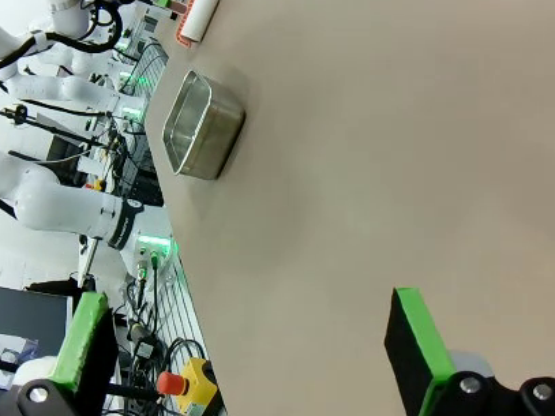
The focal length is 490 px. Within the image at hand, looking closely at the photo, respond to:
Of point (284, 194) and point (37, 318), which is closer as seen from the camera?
point (284, 194)

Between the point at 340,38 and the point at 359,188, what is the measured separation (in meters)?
0.178

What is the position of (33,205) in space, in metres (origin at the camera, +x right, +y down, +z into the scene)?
(-0.528, 0.001, 0.983)

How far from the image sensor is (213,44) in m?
0.870

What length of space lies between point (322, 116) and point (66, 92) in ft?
5.835

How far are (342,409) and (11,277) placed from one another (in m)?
3.343

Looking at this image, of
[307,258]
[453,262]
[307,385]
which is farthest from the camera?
[307,258]

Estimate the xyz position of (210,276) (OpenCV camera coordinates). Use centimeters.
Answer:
(-8.1, 8.4, 59.5)

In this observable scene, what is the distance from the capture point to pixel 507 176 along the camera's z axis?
27.0cm

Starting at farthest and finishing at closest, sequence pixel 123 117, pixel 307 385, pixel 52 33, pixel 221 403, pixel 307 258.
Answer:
pixel 123 117
pixel 52 33
pixel 221 403
pixel 307 258
pixel 307 385

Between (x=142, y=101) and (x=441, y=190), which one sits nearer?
(x=441, y=190)

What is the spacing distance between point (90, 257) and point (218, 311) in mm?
1956

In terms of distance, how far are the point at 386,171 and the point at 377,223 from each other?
0.132 ft

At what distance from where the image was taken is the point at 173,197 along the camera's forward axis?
80.8cm

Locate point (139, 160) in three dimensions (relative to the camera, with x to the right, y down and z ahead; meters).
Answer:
(-0.635, -0.216, 2.210)

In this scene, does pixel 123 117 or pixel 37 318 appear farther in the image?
pixel 123 117

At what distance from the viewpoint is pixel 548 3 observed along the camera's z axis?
0.262 m

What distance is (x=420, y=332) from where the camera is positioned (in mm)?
116

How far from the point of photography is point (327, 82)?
479 mm

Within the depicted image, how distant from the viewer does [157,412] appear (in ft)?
3.245

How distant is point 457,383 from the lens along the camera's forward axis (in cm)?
9.6

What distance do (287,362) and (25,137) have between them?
4.614m

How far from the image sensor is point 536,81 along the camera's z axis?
10.38 inches
